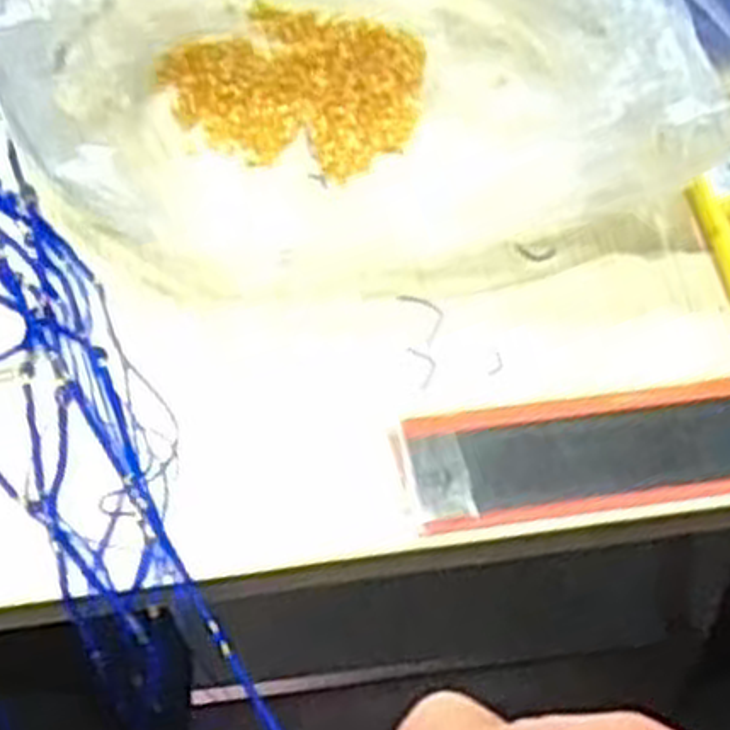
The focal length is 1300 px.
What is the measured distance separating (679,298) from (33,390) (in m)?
0.18

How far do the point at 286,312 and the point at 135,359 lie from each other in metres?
0.04

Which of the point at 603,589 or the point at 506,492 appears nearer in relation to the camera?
the point at 506,492

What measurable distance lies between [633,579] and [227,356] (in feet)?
1.65

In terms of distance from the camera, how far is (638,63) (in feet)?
1.11

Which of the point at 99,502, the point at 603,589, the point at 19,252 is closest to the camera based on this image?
the point at 99,502

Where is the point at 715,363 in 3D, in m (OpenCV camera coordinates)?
(0.095, 0.000, 0.351)

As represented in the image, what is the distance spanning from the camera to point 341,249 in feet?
1.22

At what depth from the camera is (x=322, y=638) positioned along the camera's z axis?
798mm

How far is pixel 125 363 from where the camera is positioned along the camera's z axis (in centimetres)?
34.7

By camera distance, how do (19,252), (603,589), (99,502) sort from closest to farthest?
(99,502) → (19,252) → (603,589)

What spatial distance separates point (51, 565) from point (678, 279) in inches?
7.37

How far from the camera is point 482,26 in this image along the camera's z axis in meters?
0.42

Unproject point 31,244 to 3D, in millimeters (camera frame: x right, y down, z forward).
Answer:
(-92, -33, 369)

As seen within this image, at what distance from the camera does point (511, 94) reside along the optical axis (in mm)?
396

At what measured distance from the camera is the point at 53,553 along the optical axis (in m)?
0.31

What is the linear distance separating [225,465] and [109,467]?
29mm

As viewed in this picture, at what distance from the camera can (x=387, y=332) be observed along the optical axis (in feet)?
1.17

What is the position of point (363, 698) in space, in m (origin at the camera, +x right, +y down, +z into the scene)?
(-0.001, 0.208, 0.796)

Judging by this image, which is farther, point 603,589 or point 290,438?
point 603,589

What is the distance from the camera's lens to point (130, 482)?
327 millimetres

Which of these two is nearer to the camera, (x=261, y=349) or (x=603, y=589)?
(x=261, y=349)

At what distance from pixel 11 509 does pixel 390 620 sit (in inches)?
20.06
